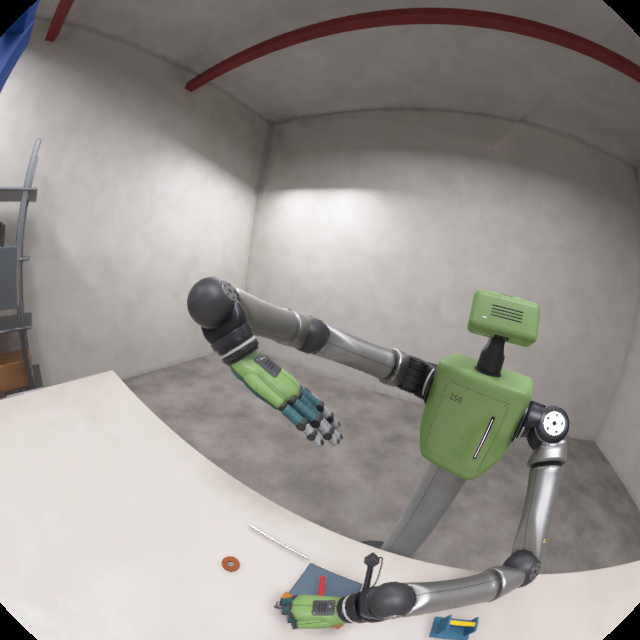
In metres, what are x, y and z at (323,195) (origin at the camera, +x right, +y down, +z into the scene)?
(0.049, -1.744, 3.320)

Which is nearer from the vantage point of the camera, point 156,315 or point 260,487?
point 260,487

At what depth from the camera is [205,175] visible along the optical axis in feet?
9.303

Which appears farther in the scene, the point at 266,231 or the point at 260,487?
the point at 266,231

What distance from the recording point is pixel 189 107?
7.145 ft

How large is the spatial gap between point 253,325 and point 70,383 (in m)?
1.298

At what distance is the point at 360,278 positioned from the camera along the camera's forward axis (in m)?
3.250

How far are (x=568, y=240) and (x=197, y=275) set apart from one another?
190.22 inches

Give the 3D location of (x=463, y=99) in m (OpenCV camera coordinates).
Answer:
(1.778, -2.732, 1.992)

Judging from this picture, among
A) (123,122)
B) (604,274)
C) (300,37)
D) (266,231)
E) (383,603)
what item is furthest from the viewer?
(266,231)

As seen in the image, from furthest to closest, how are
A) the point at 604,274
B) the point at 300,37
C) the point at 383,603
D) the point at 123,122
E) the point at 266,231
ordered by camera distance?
the point at 266,231
the point at 604,274
the point at 123,122
the point at 300,37
the point at 383,603

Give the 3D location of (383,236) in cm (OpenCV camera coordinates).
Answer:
(79.4, -104.4, 303.9)

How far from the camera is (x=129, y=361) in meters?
2.479

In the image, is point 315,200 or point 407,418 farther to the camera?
point 315,200

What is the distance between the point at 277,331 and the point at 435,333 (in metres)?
2.844

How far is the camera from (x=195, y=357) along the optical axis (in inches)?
136.50

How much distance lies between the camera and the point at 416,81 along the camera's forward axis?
6.400 ft

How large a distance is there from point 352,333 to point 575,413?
342.6 centimetres

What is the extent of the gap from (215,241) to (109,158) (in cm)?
191.8

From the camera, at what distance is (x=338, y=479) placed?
1.711m

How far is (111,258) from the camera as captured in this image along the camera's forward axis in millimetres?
2051

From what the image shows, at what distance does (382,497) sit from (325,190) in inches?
141.67

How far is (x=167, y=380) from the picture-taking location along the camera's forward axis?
2687 mm
